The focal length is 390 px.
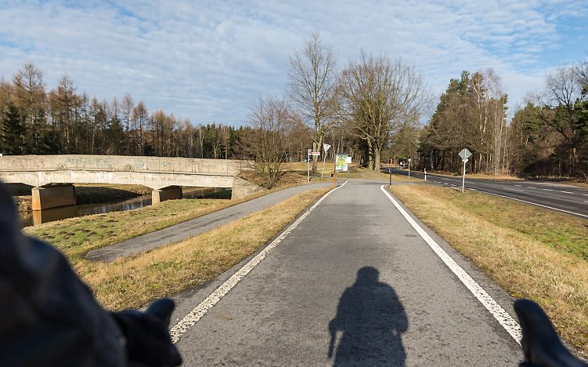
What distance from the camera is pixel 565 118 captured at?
4626 centimetres

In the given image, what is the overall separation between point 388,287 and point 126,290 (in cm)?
343

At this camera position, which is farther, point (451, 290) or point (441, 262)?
point (441, 262)

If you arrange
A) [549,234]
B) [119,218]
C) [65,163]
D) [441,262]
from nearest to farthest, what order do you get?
[441,262], [549,234], [119,218], [65,163]

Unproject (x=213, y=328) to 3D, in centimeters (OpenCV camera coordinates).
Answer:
(-78, 143, 381)

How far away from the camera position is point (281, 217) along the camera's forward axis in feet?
37.8

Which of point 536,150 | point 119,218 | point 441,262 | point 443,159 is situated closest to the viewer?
point 441,262

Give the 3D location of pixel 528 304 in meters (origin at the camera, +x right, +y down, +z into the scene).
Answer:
(0.75, 0.39, 1.16)

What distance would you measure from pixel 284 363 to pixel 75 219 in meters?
22.7

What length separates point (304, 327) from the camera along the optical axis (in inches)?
149

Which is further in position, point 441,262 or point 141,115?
point 141,115

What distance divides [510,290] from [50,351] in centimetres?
522

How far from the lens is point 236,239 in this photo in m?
8.35

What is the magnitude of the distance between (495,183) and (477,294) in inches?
1435

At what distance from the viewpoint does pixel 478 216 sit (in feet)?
48.5

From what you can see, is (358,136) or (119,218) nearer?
(119,218)

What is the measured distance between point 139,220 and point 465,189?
69.6ft

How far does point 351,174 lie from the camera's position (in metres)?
44.9

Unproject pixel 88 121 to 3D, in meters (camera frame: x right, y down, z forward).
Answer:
(-34.35, -10.12, 69.62)

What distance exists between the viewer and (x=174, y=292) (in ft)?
16.4

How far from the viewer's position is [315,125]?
47201 mm

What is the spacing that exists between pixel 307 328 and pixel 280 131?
3288cm

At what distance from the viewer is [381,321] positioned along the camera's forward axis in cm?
381
